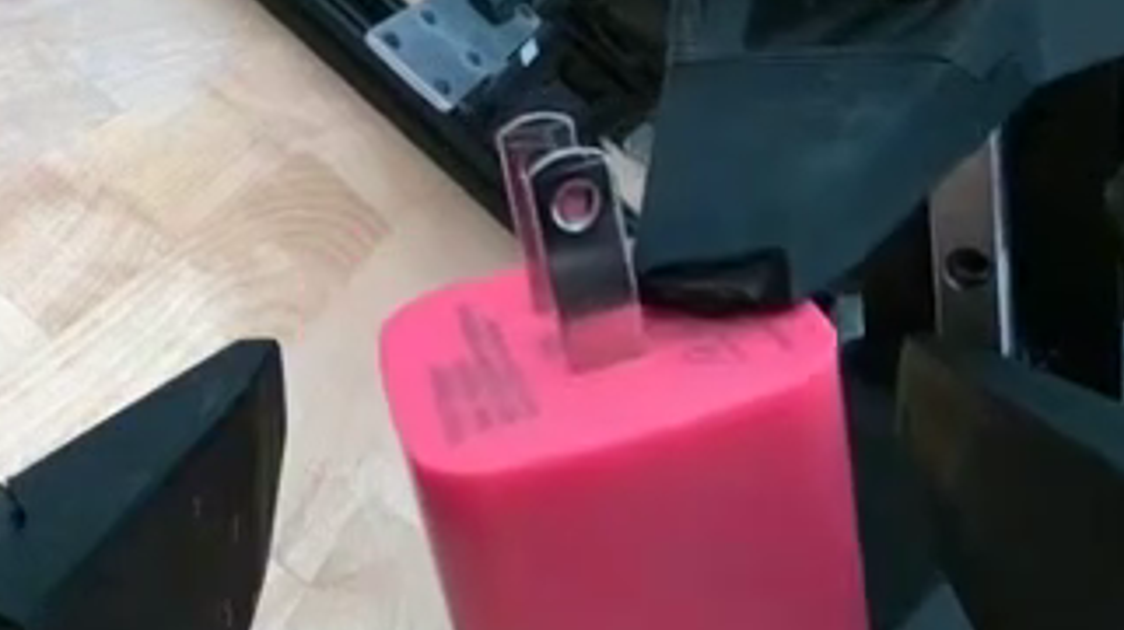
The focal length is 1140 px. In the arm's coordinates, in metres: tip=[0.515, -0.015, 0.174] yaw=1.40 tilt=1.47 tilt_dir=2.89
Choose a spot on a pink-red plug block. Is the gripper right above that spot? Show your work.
Pink-red plug block: at (639, 481)
Where the gripper would land: (587, 373)
Gap right in the picture ≈ -0.005 m, after correcting for the viewing angle (in raw pixels, the point is right of the landing spot)
Gap up in the picture ≈ -0.026 m
Picture right, in the arm's axes = (cos(yaw), sin(yaw)) = (cos(1.40), sin(1.40)) = (0.170, 0.985)
Picture up, in the arm's axes = (-sin(yaw), cos(yaw)) = (-0.985, 0.170)
Move = gap right × picture right + gap up × picture up = -0.005 × (0.170, 0.985) + (-0.026) × (-0.985, 0.170) = (0.025, -0.009) m
Goal = tip + move = (0.515, -0.015) + (0.025, -0.009) = (0.540, -0.024) m
Distance to move = √(0.025² + (-0.009)²) = 0.027 m
Lined up (within 0.02 m)? 0.027 ≥ 0.02, so no
